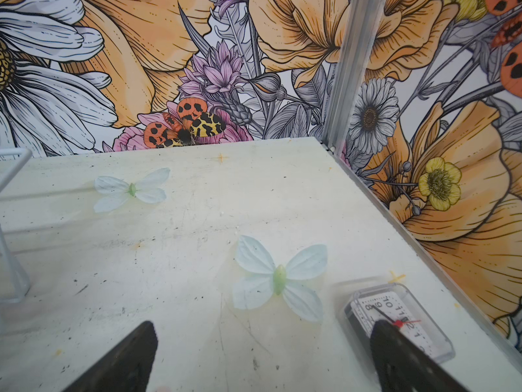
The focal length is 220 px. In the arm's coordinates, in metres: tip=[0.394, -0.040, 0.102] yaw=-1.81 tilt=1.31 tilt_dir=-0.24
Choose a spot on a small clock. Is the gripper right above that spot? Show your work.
Small clock: pixel (380, 305)
Where the gripper would land: (257, 388)
Error right in the image: about 0.102 m
Error up in the image: about 0.049 m
Image right, in the arm's axes = (cos(yaw), sin(yaw)) = (cos(-1.81), sin(-1.81)) = (-0.237, -0.972)
Image up, in the arm's axes = (-sin(yaw), cos(yaw)) = (0.972, -0.237)
Move = error right * image right + error up * image up = 0.102 * (-0.237, -0.972) + 0.049 * (0.972, -0.237) = (0.023, -0.111) m
Target = tip + move = (0.394, -0.040) + (0.023, -0.111) = (0.417, -0.151) m
Length of the move = sqrt(0.023^2 + (-0.111)^2) = 0.113 m
Lined up (within 0.02 m)? 0.113 >= 0.02, so no
